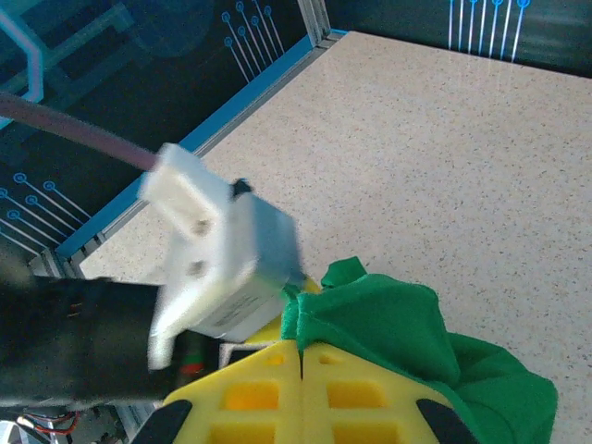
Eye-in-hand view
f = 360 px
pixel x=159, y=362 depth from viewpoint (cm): 15.6
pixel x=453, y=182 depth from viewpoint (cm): 46.8
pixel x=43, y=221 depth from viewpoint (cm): 64.2
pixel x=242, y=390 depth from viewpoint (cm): 7.2
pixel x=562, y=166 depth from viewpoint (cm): 43.2
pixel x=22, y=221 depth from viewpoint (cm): 61.9
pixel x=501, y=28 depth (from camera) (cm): 54.4
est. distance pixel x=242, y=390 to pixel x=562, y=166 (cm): 50.0
